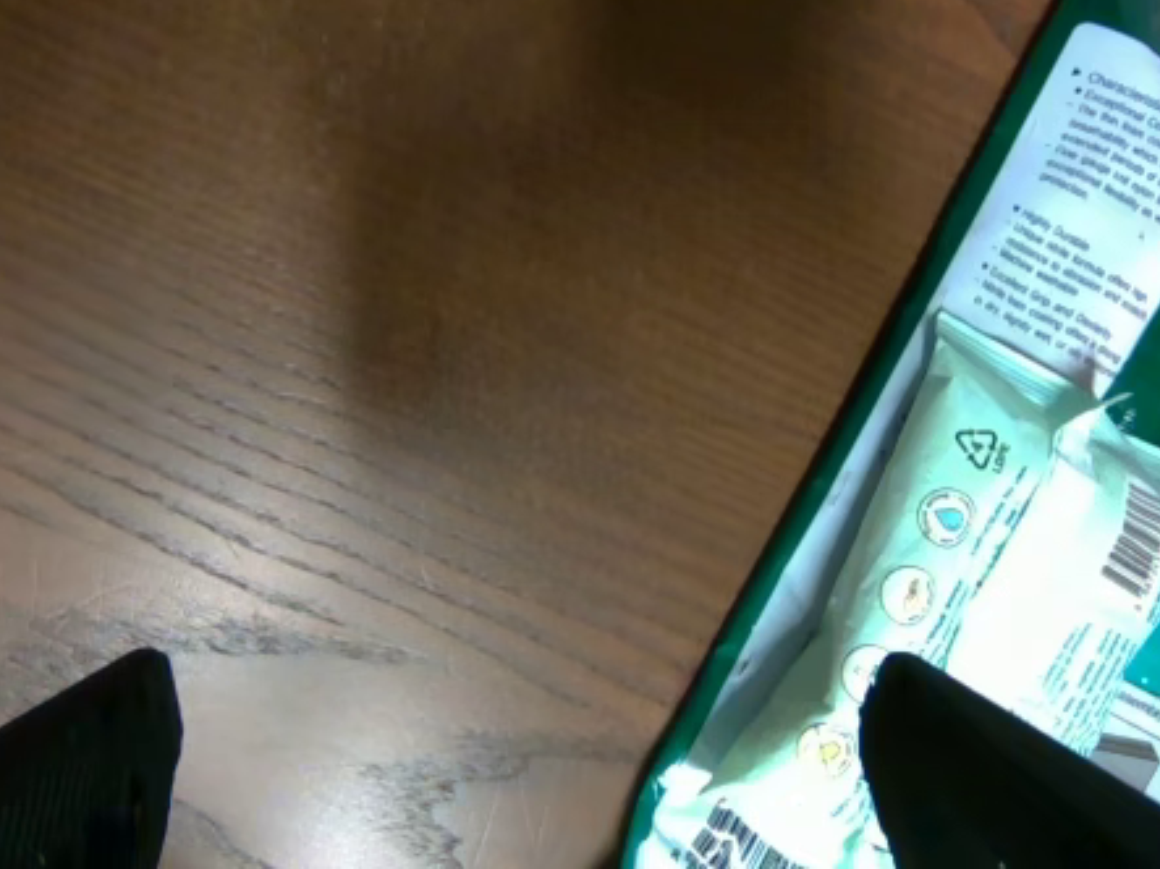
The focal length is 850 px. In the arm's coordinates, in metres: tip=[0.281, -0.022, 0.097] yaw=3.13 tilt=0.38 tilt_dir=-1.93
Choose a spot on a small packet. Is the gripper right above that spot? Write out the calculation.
Small packet: pixel (1040, 524)
Going straight down, the gripper lands at: (449, 495)
Gap right in the picture ≈ 0.128 m
Gap up in the picture ≈ -0.003 m
Picture right, in the arm's axes = (cos(yaw), sin(yaw)) = (cos(3.13), sin(3.13)) = (-1.000, 0.012)
Picture up, in the arm's axes = (-sin(yaw), cos(yaw)) = (-0.012, -1.000)
Move = gap right × picture right + gap up × picture up = 0.128 × (-1.000, 0.012) + (-0.003) × (-0.012, -1.000) = (-0.128, 0.005) m
Goal = tip + move = (0.281, -0.022) + (-0.128, 0.005) = (0.153, -0.017) m
Distance to move = √((-0.128)² + 0.005²) = 0.128 m
Lined up (within 0.02 m)? 0.128 ≥ 0.02, so no
